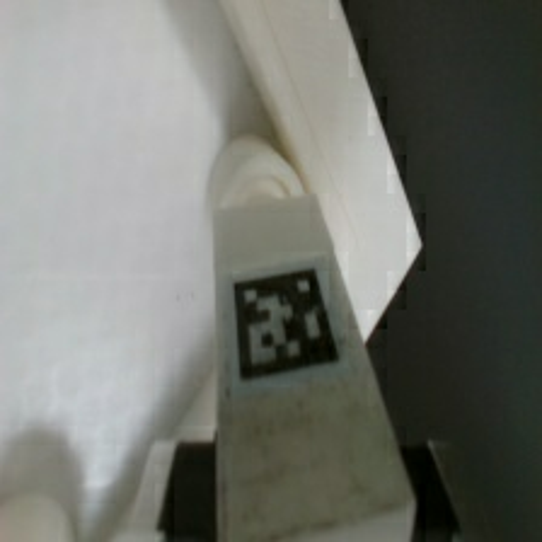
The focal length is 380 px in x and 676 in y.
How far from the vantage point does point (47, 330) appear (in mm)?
137

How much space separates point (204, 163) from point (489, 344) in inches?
6.29

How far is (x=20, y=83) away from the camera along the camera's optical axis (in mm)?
122

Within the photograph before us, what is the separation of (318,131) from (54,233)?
0.303 ft

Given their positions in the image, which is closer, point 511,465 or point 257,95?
point 257,95

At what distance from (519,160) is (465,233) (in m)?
0.035

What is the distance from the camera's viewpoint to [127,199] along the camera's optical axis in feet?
0.450

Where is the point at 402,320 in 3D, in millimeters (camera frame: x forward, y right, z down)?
(185, 62, 15)

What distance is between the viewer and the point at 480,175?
0.605 ft

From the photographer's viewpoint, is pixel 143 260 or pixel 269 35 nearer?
pixel 269 35

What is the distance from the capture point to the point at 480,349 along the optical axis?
0.664 feet

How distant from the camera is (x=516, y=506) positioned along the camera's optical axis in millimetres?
232

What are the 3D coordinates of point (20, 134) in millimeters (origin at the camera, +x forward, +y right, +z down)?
(124, -83, -24)

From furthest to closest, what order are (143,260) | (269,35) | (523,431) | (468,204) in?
(523,431) → (468,204) → (143,260) → (269,35)

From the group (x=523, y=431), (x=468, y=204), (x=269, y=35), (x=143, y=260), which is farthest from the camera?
(x=523, y=431)

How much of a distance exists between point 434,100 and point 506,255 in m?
0.067

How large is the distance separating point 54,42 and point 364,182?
106 mm

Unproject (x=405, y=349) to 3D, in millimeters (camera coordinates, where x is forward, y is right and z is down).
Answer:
(188, 64, 23)

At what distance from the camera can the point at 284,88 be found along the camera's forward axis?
0.121 meters

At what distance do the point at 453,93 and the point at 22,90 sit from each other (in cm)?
16.9

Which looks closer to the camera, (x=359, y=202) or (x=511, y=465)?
(x=359, y=202)

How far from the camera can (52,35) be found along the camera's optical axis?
0.122 meters

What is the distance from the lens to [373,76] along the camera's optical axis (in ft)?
0.524
